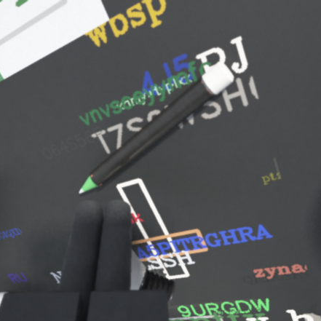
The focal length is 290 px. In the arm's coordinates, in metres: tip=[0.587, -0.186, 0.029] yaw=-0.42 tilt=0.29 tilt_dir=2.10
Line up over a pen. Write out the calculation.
Pen: at (162, 124)
Spot straight below the gripper: (123, 184)
Error right in the picture ≈ 0.020 m
Error up in the picture ≈ 0.035 m
Picture right, in the arm's axes = (cos(yaw), sin(yaw)) = (cos(-0.42), sin(-0.42)) = (0.913, -0.408)
Picture up, in the arm's axes = (-sin(yaw), cos(yaw)) = (0.408, 0.913)
Move = error right · picture right + error up · picture up = 0.020 · (0.913, -0.408) + 0.035 · (0.408, 0.913) = (0.033, 0.024) m
Goal = tip + move = (0.587, -0.186) + (0.033, 0.024) = (0.620, -0.162) m
Distance to move = √(0.033² + 0.024²) = 0.041 m
Lined up before moving (within 0.02 m)? 0.041 ≥ 0.02, so no
